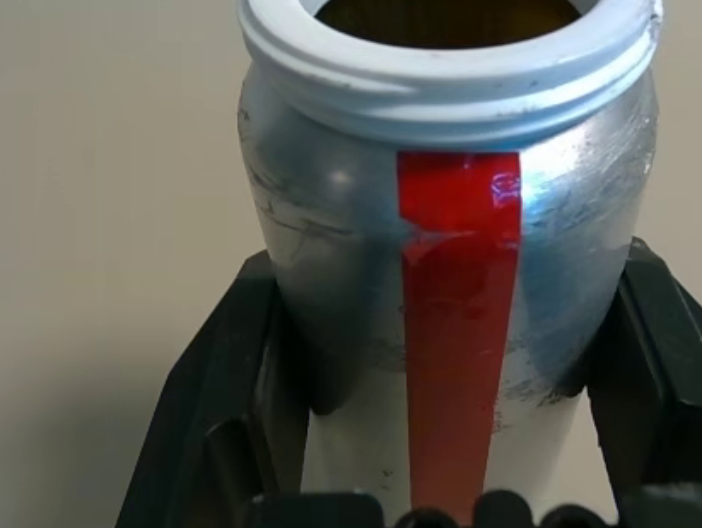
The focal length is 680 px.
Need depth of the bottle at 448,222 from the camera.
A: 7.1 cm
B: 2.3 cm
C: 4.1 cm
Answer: A
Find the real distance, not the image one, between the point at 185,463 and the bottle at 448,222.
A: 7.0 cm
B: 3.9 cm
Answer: B
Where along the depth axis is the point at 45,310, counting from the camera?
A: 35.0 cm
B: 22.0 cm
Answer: B
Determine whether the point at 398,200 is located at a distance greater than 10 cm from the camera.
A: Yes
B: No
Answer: B
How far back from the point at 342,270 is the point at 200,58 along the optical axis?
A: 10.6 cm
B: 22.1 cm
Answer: B
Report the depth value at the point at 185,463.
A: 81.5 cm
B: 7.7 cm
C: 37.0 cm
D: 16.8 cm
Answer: B
